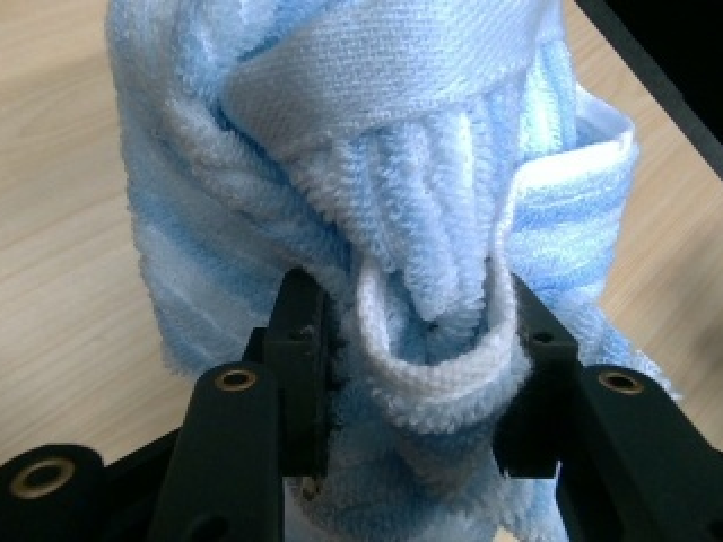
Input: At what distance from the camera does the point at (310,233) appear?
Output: Seen from the camera, the point at (310,233) lies at a depth of 0.089 metres.
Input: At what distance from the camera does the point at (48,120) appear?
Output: Seen from the camera, the point at (48,120) lies at a depth of 0.255 metres.
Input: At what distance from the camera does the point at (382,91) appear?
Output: Seen from the camera, the point at (382,91) lies at a depth of 0.072 metres.
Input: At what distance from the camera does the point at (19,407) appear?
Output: Seen from the camera, the point at (19,407) lies at a depth of 0.216 metres.
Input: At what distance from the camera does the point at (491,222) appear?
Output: Seen from the camera, the point at (491,222) lies at a depth of 0.084 metres.
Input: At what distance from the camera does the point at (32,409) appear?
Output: Seen from the camera, the point at (32,409) lies at a depth of 0.217 metres.
